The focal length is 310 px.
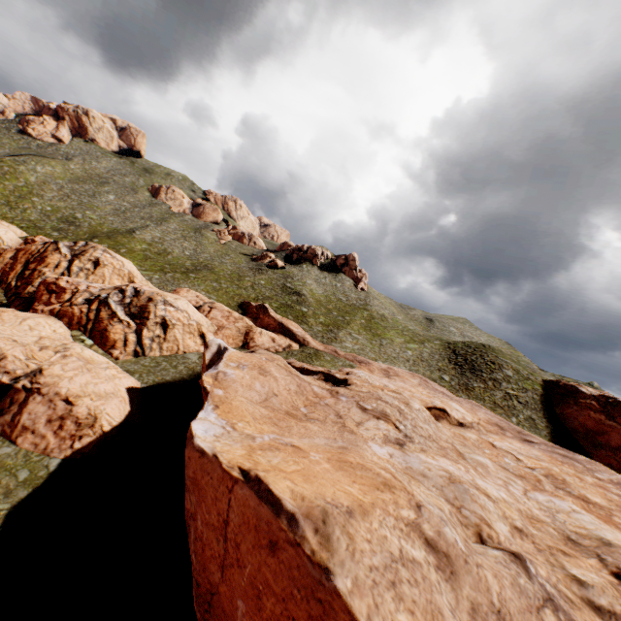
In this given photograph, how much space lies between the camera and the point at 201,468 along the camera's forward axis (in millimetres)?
12414

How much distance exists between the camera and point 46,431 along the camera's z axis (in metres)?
20.5

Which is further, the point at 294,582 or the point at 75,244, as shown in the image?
the point at 75,244

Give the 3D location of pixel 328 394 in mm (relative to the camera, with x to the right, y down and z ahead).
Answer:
(1404, 6564, 24281)

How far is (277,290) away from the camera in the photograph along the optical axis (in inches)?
2586

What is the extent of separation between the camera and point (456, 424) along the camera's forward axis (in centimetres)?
3116

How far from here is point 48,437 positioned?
20328 mm

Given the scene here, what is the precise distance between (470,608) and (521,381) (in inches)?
1822

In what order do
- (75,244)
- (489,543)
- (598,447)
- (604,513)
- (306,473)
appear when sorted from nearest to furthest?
(306,473), (489,543), (604,513), (598,447), (75,244)

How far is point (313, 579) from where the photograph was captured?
8.20 meters

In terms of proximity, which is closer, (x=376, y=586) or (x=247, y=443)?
(x=376, y=586)

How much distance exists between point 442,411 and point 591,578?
693 inches

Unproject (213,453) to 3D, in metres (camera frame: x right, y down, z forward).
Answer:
(-3.89, 5.77, 12.52)

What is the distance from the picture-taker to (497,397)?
43.8 meters

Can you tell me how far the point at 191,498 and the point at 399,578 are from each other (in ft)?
27.8

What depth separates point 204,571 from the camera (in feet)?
37.9

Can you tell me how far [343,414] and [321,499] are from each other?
11778 millimetres

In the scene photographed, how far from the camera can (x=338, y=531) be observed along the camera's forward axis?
30.2 ft

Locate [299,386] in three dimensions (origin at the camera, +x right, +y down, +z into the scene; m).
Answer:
(-0.88, 6.01, 24.52)

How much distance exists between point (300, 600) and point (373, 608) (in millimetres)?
1900

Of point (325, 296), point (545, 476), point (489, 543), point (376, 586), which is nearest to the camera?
point (376, 586)

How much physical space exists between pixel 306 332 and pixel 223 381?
28420mm

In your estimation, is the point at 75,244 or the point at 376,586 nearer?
the point at 376,586
